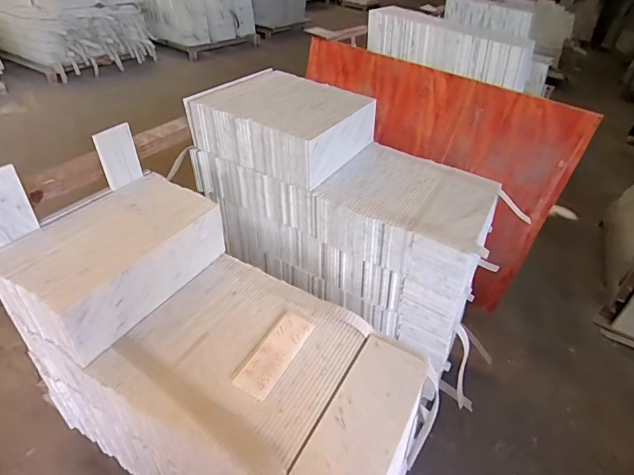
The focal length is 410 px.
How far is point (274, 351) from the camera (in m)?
0.905
